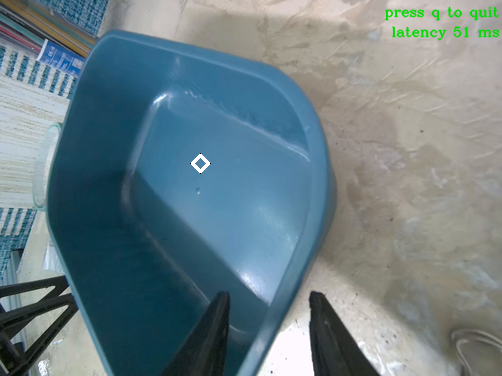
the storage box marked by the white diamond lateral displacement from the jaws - left 6.4 cm
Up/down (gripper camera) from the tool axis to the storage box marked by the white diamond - up
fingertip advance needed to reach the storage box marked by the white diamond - 11.6 cm
